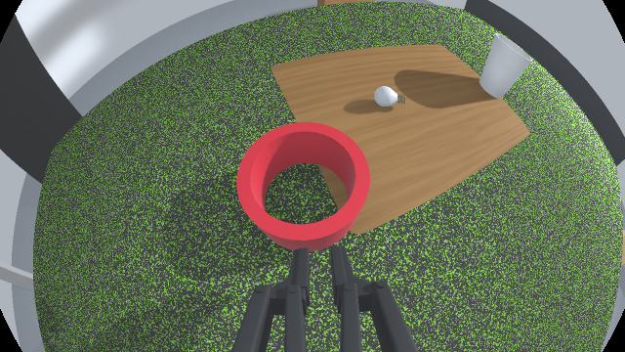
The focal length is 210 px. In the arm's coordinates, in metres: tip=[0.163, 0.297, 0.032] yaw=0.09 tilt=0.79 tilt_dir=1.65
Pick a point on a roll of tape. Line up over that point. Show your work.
Roll of tape: at (295, 152)
Where the gripper would land if lowered vertically: (319, 264)
Offset right in the image: about -0.017 m
Offset up in the image: about 0.096 m
Image right, in the arm's axes = (cos(yaw), sin(yaw)) = (cos(0.09), sin(0.09)) = (0.996, 0.090)
Image up, in the arm's axes = (-sin(yaw), cos(yaw)) = (-0.090, 0.996)
Move = offset right * image right + offset up * image up = -0.017 * (0.996, 0.090) + 0.096 * (-0.090, 0.996) = (-0.026, 0.094) m
Goal = tip + move = (0.163, 0.297) + (-0.026, 0.094) = (0.137, 0.391) m
Length of the move = sqrt((-0.026)^2 + 0.094^2) = 0.098 m
Already lined up (within 0.02 m)? 0.098 >= 0.02, so no
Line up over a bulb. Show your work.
Bulb: at (388, 97)
Where the gripper would land if lowered vertically: (319, 264)
Offset right in the image: about 0.090 m
Offset up in the image: about 0.174 m
Image right, in the arm's axes = (cos(yaw), sin(yaw)) = (cos(0.09), sin(0.09)) = (0.996, 0.090)
Image up, in the arm's axes = (-sin(yaw), cos(yaw)) = (-0.090, 0.996)
Move = offset right * image right + offset up * image up = 0.090 * (0.996, 0.090) + 0.174 * (-0.090, 0.996) = (0.074, 0.181) m
Goal = tip + move = (0.163, 0.297) + (0.074, 0.181) = (0.237, 0.478) m
Length of the move = sqrt(0.074^2 + 0.181^2) = 0.196 m
Already lined up (within 0.02 m)? 0.196 >= 0.02, so no
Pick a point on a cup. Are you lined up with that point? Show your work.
Cup: at (503, 66)
Where the gripper would land if lowered vertically: (319, 264)
Offset right in the image: about 0.326 m
Offset up in the image: about 0.242 m
Image right, in the arm's axes = (cos(yaw), sin(yaw)) = (cos(0.09), sin(0.09)) = (0.996, 0.090)
Image up, in the arm's axes = (-sin(yaw), cos(yaw)) = (-0.090, 0.996)
Move = offset right * image right + offset up * image up = 0.326 * (0.996, 0.090) + 0.242 * (-0.090, 0.996) = (0.303, 0.270) m
Goal = tip + move = (0.163, 0.297) + (0.303, 0.270) = (0.466, 0.567) m
Length of the move = sqrt(0.303^2 + 0.270^2) = 0.406 m
Lined up (within 0.02 m)? 0.406 >= 0.02, so no
